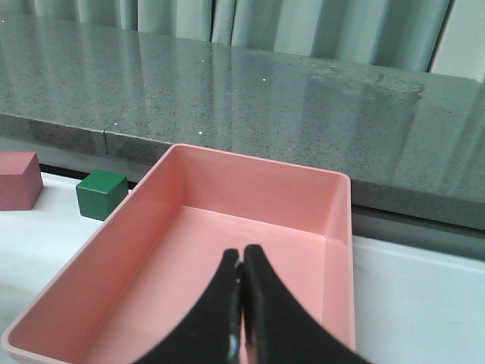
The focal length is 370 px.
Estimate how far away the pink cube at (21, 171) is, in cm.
53.2
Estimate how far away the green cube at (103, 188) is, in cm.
49.3
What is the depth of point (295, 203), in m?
0.510
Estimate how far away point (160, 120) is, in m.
0.588
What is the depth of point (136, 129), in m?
0.553
